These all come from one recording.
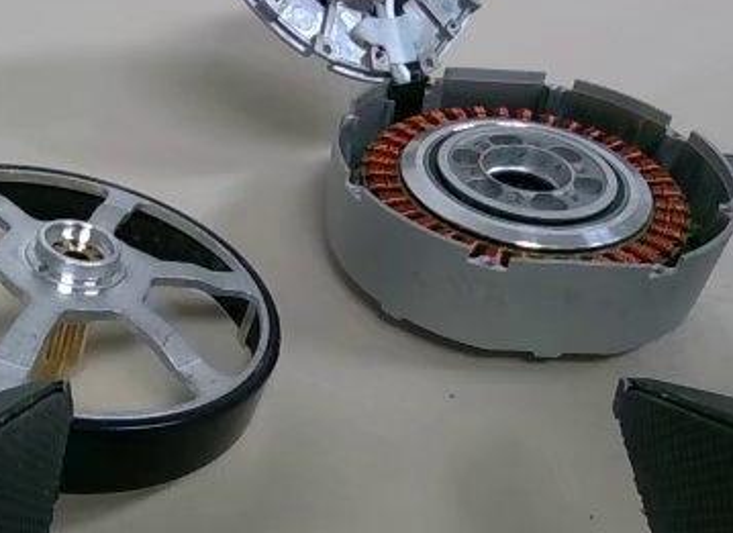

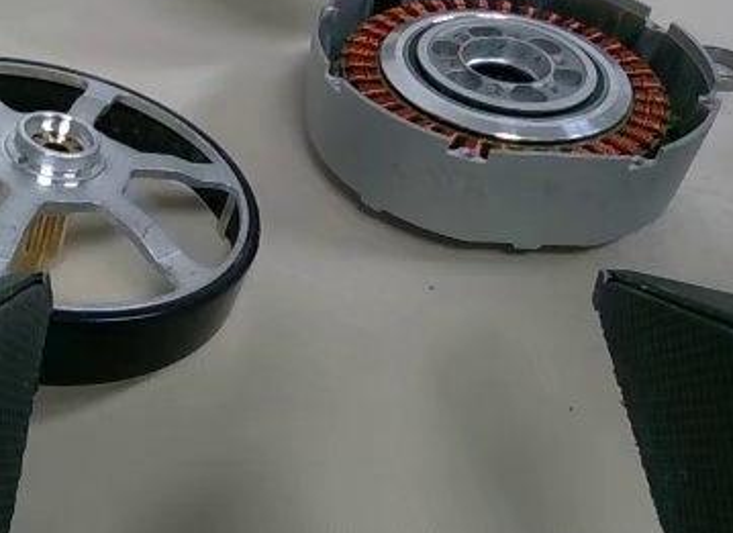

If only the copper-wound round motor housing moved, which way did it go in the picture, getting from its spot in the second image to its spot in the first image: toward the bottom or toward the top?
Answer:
toward the bottom
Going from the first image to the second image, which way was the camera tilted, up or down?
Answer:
down
